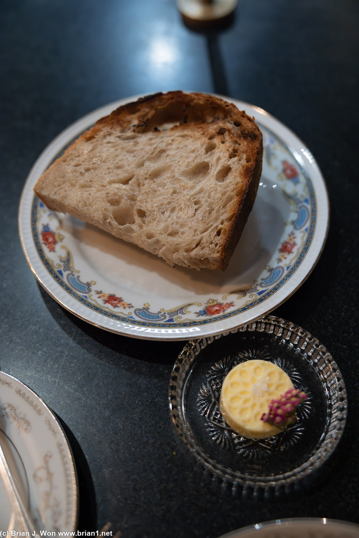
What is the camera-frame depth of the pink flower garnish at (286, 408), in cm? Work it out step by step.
Opposite edges: (297, 388), (275, 425)
True size parallel to the image plane ≈ 2.1 cm
Size in pixels = √((297 - 275)² + (425 - 388)²) = 43 px
Focal length ≈ 590 px
Distance = focal length × true size / size in pixels = 590 × 2.1 / 43 = 28.8 cm
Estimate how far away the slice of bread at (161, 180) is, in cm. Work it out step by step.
Opposite edges: (39, 177), (228, 265)
True size parallel to the image plane ≈ 12.6 cm
Size in pixels = √((228 - 39)² + (265 - 177)²) = 208 px
Distance = focal length × true size / size in pixels = 590 × 12.6 / 208 = 35.7 cm
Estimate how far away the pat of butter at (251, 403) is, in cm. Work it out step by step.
Opposite edges: (256, 359), (256, 438)
True size parallel to the image plane ≈ 4.0 cm
Size in pixels = 438 - 359 = 79 px
Distance = focal length × true size / size in pixels = 590 × 4.0 / 79 = 29.9 cm
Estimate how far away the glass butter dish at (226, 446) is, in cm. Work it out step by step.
Opposite edges: (265, 315), (265, 498)
True size parallel to the image plane ≈ 9.3 cm
Size in pixels = 498 - 315 = 183 px
Distance = focal length × true size / size in pixels = 590 × 9.3 / 183 = 30.0 cm
